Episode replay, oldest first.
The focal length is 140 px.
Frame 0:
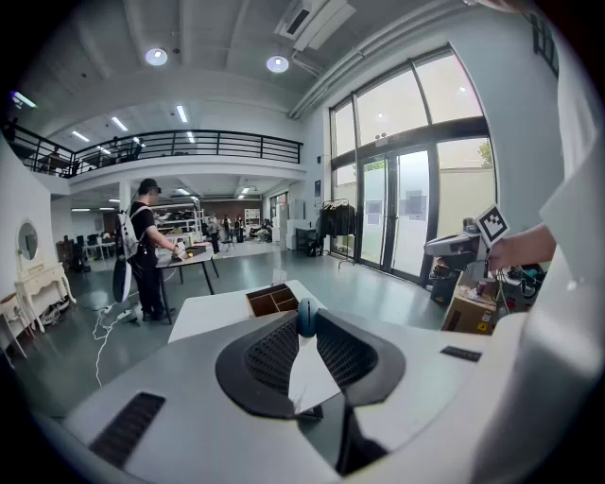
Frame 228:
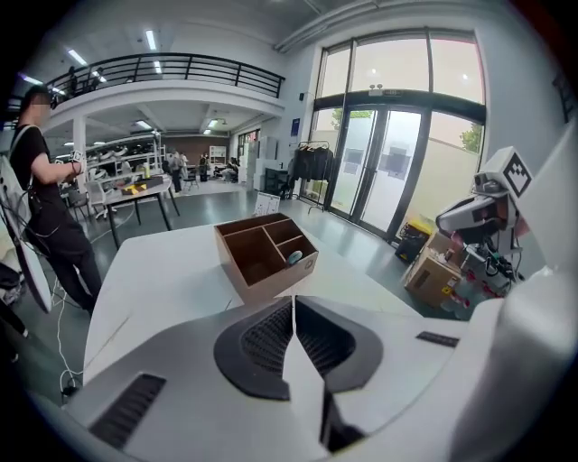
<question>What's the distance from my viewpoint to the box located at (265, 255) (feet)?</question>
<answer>1.1 feet.</answer>
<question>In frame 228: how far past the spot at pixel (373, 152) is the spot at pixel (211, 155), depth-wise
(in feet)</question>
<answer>9.5 feet.</answer>
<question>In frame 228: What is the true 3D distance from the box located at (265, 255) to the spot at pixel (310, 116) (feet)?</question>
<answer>12.8 feet.</answer>
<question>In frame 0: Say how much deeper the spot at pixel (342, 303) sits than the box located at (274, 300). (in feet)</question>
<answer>4.3 feet.</answer>
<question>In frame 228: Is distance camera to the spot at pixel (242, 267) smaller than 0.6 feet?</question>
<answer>Nope.</answer>
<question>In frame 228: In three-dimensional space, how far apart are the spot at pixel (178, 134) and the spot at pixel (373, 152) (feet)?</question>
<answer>22.8 feet.</answer>
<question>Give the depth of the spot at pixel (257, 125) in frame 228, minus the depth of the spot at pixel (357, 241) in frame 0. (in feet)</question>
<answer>3.9 feet.</answer>
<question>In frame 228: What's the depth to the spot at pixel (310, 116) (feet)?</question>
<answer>9.4 feet.</answer>
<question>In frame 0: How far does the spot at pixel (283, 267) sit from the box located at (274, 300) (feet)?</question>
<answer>9.0 feet.</answer>
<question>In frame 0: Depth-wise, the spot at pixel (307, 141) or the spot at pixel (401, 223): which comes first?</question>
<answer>The spot at pixel (401, 223).</answer>
